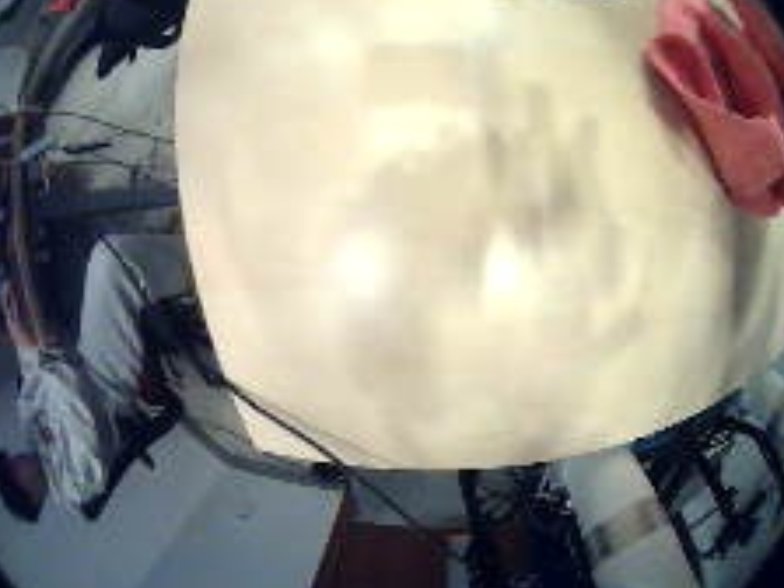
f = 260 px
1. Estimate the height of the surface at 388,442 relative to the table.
0.0 inches.
